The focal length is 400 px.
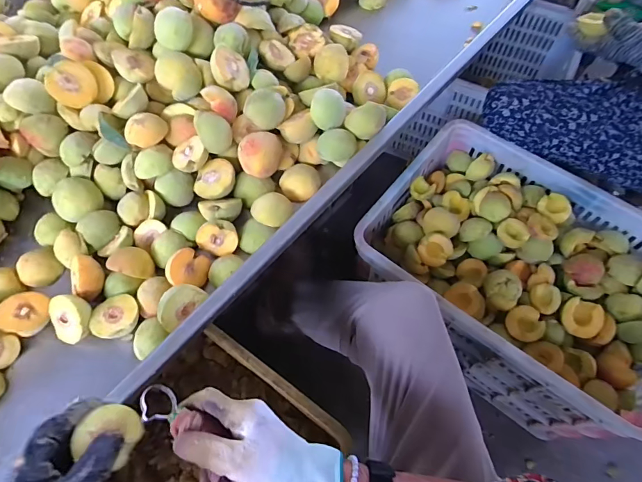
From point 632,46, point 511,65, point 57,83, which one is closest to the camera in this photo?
point 57,83

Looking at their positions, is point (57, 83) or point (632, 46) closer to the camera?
point (57, 83)

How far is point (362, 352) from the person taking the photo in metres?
0.534

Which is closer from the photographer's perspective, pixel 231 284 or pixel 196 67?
pixel 231 284

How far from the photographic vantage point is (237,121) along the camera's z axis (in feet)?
1.980

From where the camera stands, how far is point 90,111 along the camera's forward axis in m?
0.577

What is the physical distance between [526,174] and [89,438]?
0.800m

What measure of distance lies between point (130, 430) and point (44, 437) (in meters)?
0.064

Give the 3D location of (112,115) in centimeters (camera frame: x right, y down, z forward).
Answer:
(-29.9, -17.9, 58.6)

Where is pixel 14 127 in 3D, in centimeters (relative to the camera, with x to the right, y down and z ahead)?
(-42.8, -15.7, 57.3)

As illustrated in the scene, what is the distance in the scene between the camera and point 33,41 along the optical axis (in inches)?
24.34

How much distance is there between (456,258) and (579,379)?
10.59 inches

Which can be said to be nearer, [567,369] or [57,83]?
[57,83]

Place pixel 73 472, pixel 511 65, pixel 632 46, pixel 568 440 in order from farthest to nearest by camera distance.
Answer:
pixel 511 65
pixel 568 440
pixel 632 46
pixel 73 472

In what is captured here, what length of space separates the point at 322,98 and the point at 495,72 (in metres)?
0.795

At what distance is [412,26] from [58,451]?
0.910 meters

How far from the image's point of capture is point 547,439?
76.7 centimetres

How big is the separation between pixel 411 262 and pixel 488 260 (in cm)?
14.7

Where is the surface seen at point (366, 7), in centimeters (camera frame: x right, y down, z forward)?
(9.1, -46.4, 81.7)

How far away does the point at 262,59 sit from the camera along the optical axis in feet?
2.149

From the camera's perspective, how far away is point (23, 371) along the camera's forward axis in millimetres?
502

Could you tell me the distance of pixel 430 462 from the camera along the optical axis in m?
0.440

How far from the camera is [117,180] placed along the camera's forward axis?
1.968 feet
